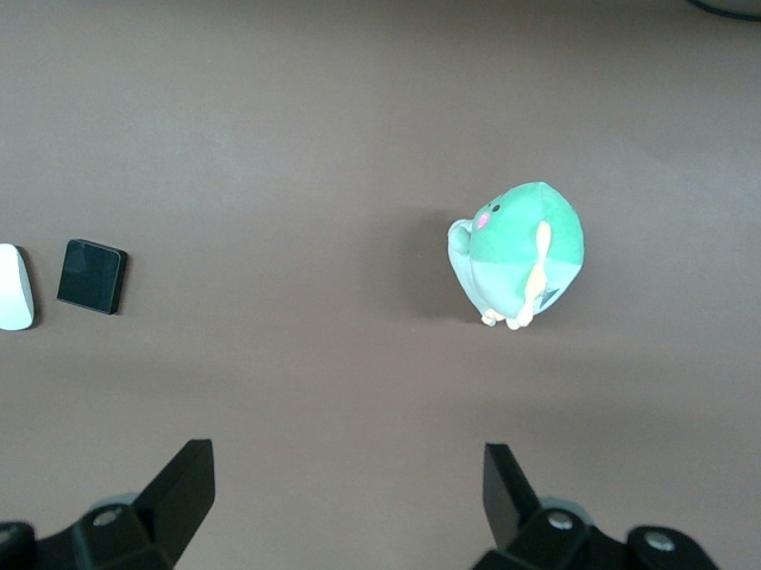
- Operator here: in the gripper camera, should I jog up or down to aim at the plush at (516, 255)?
= up
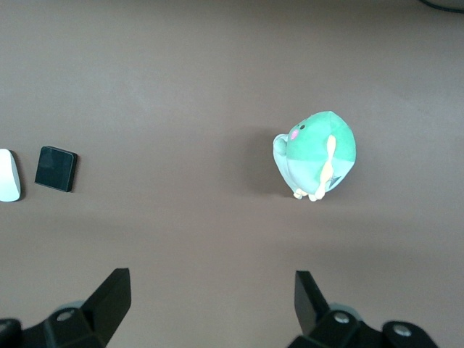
- Operator here: in the gripper camera, should I jog up or down to aim at the plush at (315, 156)?
= up
